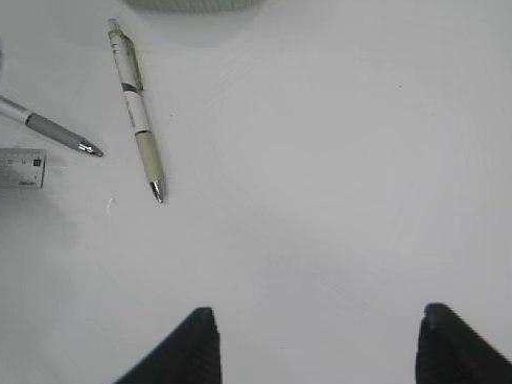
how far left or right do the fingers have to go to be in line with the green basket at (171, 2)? Left: 103 mm
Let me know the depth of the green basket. About 388 mm
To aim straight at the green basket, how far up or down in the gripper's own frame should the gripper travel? Up: 56 mm
